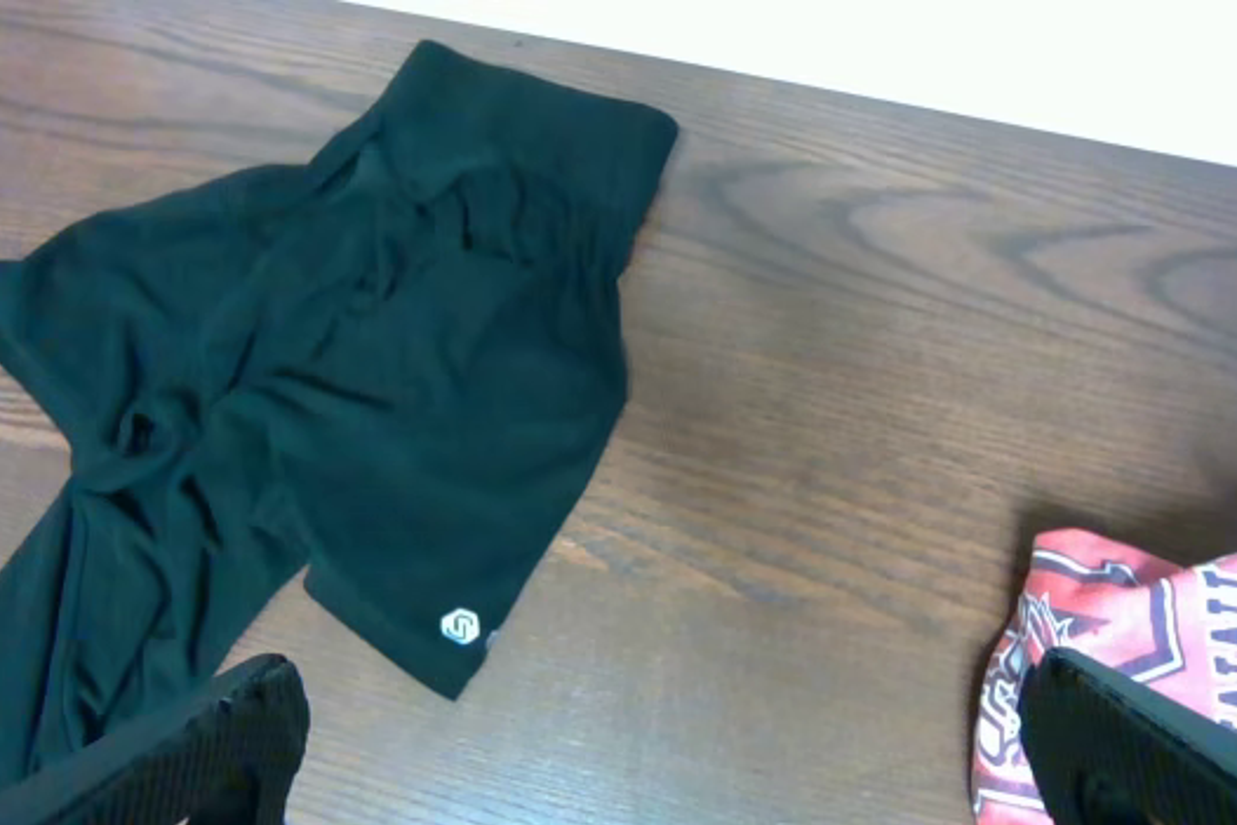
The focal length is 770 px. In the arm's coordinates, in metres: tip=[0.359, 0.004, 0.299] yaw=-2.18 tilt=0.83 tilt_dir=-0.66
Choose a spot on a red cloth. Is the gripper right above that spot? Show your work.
Red cloth: pixel (1207, 631)
Spot straight below the gripper: (626, 712)
Error right in the picture ≈ 0.253 m
Error up in the picture ≈ 0.034 m
Picture right, in the arm's axes = (cos(yaw), sin(yaw)) = (cos(-2.18), sin(-2.18)) = (-0.572, -0.820)
Picture up, in the arm's axes = (-sin(yaw), cos(yaw)) = (0.820, -0.572)
Move = error right × picture right + error up × picture up = 0.253 × (-0.572, -0.820) + 0.034 × (0.820, -0.572) = (-0.117, -0.227) m
Target = tip + move = (0.359, 0.004) + (-0.117, -0.227) = (0.242, -0.223) m
Length of the move = √((-0.117)² + (-0.227)²) = 0.255 m
Lined up (within 0.02 m)? 0.255 ≥ 0.02, so no
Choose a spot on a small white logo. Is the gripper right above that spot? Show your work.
Small white logo: pixel (459, 624)
Spot straight below the gripper: (626, 712)
Error right in the picture ≈ -0.085 m
Error up in the picture ≈ 0.042 m
Picture right, in the arm's axes = (cos(yaw), sin(yaw)) = (cos(-2.18), sin(-2.18)) = (-0.572, -0.820)
Picture up, in the arm's axes = (-sin(yaw), cos(yaw)) = (0.820, -0.572)
Move = error right × picture right + error up × picture up = -0.085 × (-0.572, -0.820) + 0.042 × (0.820, -0.572) = (0.083, 0.046) m
Target = tip + move = (0.359, 0.004) + (0.083, 0.046) = (0.442, 0.050) m
Length of the move = √(0.083² + 0.046²) = 0.095 m
Lined up (within 0.02 m)? 0.095 ≥ 0.02, so no
